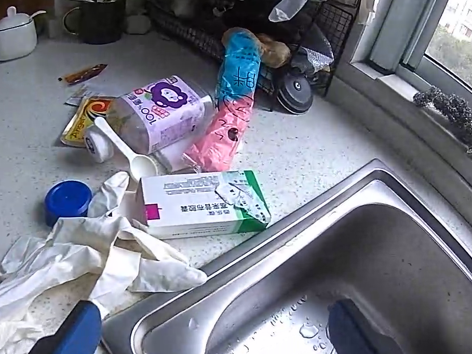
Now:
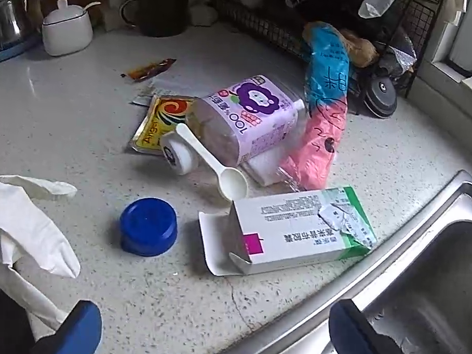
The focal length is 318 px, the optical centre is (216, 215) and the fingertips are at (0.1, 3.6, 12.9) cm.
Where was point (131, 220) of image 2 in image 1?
[54, 199]
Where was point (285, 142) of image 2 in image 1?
[194, 133]
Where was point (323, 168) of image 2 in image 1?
[226, 154]
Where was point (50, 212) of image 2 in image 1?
out of view
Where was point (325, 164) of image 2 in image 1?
[228, 151]
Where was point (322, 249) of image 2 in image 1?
[215, 219]
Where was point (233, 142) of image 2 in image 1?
[145, 133]
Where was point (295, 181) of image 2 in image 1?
[199, 165]
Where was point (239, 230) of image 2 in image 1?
[142, 201]
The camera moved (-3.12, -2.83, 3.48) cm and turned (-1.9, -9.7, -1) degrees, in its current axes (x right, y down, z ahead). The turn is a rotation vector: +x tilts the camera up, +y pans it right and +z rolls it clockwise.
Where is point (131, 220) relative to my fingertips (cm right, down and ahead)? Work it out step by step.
Same point in image 1: (54, 199)
Lens distortion: too large to triangulate
Depth by eye ~ 22.5 cm
Right of the camera = (x - centre x) * depth / focal length = (131 - 216) * 22.5 / 318 = -6.0 cm
Down from the camera = (y - centre y) * depth / focal length = (220 - 215) * 22.5 / 318 = 0.4 cm
Offset = (right, down, depth) - fingertips = (-6.0, 0.4, 22.5) - (0.1, 3.6, 12.9) = (-6.1, -3.2, 9.6) cm
Between the fingers? no
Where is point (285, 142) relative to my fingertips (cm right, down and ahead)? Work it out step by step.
Same point in image 1: (194, 133)
Lens distortion: too large to triangulate
Depth by eye ~ 29.3 cm
Right of the camera ~ 6.6 cm
Down from the camera ~ -7.0 cm
Offset = (right, down, depth) - fingertips = (6.6, -7.0, 29.3) - (0.1, 3.6, 12.9) = (6.5, -10.6, 16.4) cm
Between the fingers? no
